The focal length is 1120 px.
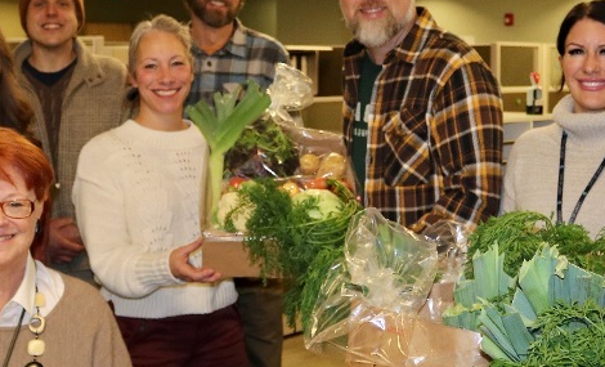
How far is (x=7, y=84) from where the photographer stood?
120 inches

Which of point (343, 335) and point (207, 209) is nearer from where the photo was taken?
point (343, 335)

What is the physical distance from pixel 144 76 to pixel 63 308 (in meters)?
0.84

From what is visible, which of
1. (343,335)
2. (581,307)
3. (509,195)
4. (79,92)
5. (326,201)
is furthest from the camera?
(79,92)

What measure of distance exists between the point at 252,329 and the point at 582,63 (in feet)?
5.24

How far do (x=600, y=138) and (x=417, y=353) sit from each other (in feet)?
3.92

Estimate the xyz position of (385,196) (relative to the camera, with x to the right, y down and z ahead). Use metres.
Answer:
(0.18, 0.03, 2.45)

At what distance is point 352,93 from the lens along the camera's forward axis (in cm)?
272

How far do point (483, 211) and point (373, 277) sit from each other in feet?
2.84

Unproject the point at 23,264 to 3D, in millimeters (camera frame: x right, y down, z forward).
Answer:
(-512, 151, 2125)

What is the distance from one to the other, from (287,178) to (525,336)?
45.3 inches

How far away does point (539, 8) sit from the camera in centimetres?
1353

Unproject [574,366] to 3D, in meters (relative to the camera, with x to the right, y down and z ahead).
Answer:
(0.27, 0.18, 1.08)

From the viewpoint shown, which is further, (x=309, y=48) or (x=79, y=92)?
(x=309, y=48)

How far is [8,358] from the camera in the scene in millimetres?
2033

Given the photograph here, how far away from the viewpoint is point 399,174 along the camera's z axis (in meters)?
2.44

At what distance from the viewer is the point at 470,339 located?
4.06ft

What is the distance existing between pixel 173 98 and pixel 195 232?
331 millimetres

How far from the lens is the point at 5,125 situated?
3.04 m

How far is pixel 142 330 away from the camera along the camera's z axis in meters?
2.79

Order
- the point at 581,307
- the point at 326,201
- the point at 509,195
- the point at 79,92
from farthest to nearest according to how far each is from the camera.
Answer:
the point at 79,92 → the point at 509,195 → the point at 326,201 → the point at 581,307

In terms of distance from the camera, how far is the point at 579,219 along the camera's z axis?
2.25 metres

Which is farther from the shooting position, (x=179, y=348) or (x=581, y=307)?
(x=179, y=348)
